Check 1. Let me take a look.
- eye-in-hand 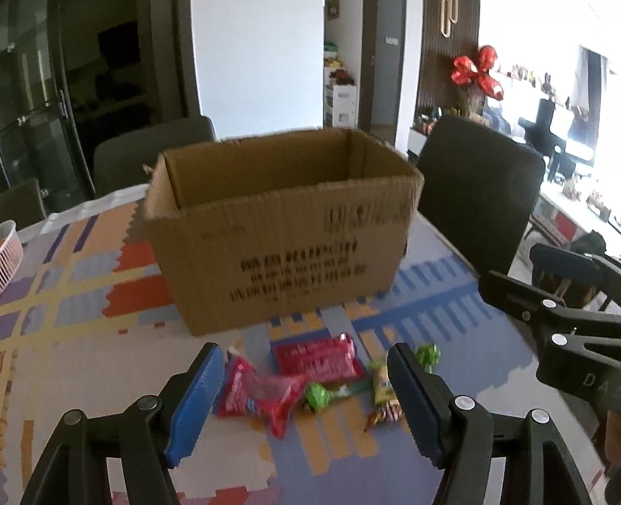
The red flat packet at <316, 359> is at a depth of 24 centimeters.
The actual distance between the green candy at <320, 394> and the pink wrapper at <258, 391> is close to 5 centimeters.
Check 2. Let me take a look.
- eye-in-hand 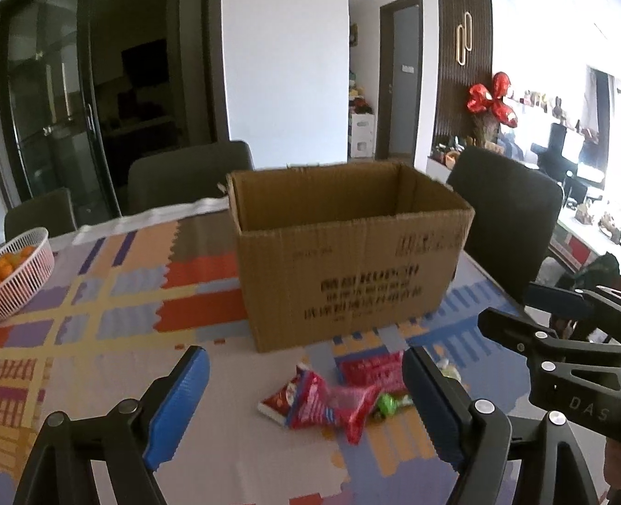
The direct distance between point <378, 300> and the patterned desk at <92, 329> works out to 38 centimeters.
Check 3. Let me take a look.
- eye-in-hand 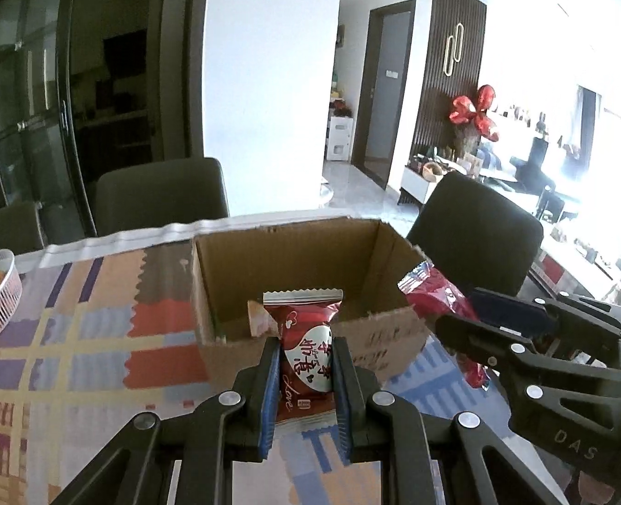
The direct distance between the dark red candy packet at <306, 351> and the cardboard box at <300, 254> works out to 24 centimeters.
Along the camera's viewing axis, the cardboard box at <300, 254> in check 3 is 34 centimeters out.
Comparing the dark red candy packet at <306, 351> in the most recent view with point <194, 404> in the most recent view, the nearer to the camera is the dark red candy packet at <306, 351> in the most recent view.
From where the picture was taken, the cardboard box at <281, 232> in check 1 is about 22 centimeters away.
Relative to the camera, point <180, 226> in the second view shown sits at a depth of 54 centimeters.
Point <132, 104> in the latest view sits 241 centimeters from the camera.
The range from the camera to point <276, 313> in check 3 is 12 centimeters.
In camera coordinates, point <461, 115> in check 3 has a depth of 207 centimeters.
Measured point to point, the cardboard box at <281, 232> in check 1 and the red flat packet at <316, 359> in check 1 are 12 centimeters apart.
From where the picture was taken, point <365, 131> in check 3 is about 334 centimeters away.
